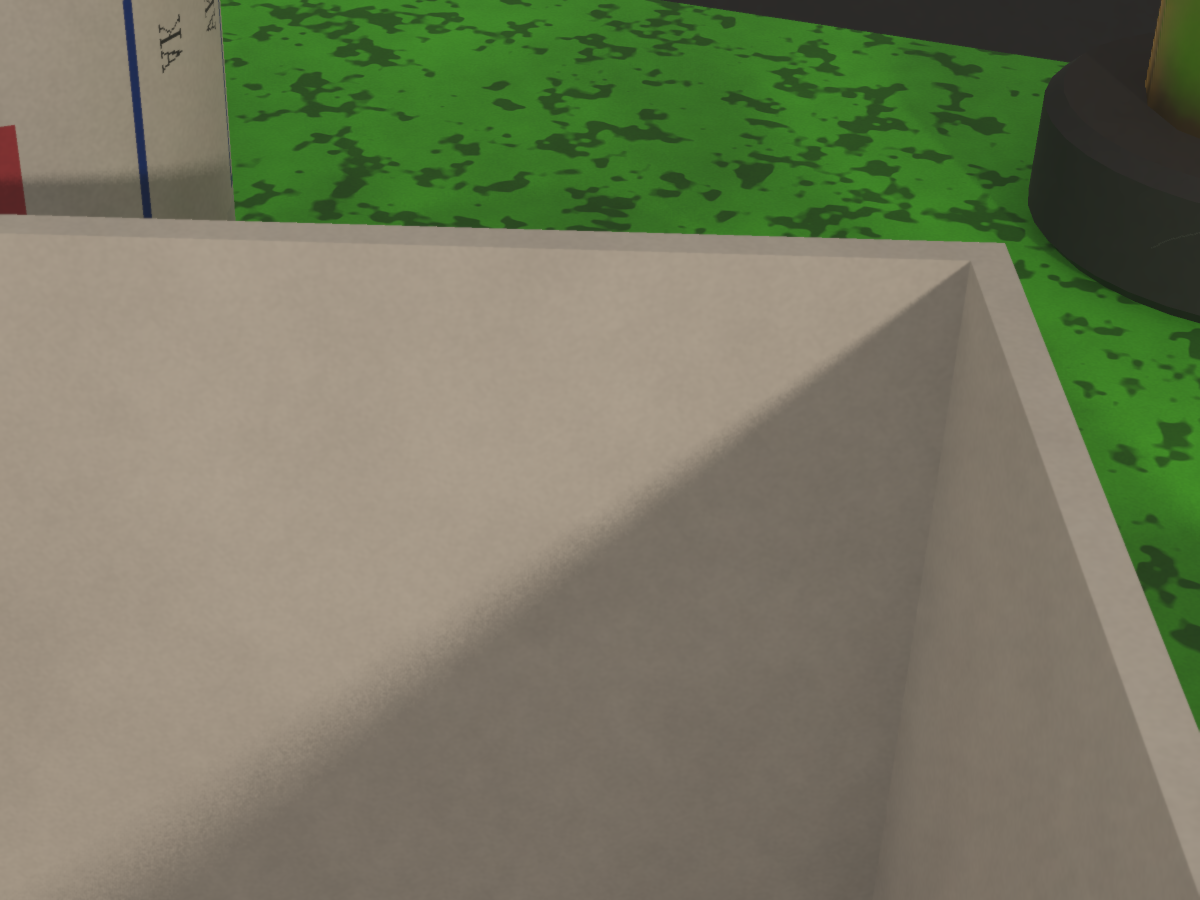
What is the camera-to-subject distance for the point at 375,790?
263mm

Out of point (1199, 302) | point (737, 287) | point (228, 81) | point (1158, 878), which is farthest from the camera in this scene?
point (228, 81)

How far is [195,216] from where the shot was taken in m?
0.284

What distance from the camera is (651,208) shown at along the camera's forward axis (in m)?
0.504

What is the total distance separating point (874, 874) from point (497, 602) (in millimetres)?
69

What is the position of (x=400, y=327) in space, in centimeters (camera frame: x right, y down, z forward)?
(-2.3, -1.4, 22.5)

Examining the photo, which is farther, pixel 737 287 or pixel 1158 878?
pixel 737 287

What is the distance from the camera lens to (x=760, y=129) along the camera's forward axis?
0.548m

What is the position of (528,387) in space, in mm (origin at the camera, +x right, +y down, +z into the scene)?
(-8, -7, 230)

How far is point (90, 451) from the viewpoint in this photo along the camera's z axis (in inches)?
9.21

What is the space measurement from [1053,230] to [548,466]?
0.280 metres

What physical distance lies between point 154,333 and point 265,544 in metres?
0.031

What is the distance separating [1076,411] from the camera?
428mm

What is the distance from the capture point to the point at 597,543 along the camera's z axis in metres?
0.242

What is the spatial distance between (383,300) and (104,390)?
35 mm

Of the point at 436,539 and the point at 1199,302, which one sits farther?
the point at 1199,302

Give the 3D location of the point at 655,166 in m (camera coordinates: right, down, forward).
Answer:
(0.015, -0.075, 0.525)

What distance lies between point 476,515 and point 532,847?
5.5 centimetres

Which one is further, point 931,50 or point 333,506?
point 931,50

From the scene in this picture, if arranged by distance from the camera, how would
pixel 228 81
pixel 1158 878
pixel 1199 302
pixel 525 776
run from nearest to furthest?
pixel 1158 878 → pixel 525 776 → pixel 1199 302 → pixel 228 81

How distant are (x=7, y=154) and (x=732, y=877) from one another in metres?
0.136

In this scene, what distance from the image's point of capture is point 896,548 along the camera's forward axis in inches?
9.56

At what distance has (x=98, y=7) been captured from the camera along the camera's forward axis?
10.03 inches
